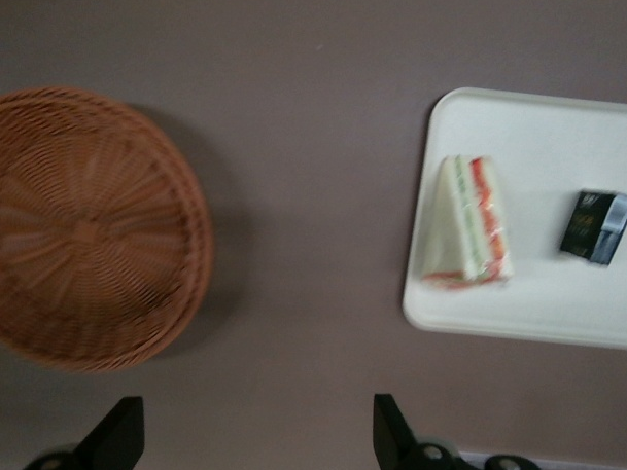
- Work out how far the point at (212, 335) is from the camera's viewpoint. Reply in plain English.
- The distance from the camera to the point at (212, 335) is 47.5 centimetres.
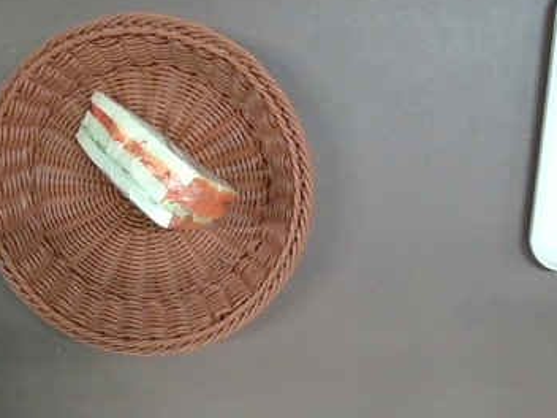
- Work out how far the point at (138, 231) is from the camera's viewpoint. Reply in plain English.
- The distance from the camera to the point at (138, 231) is 57.4 centimetres.
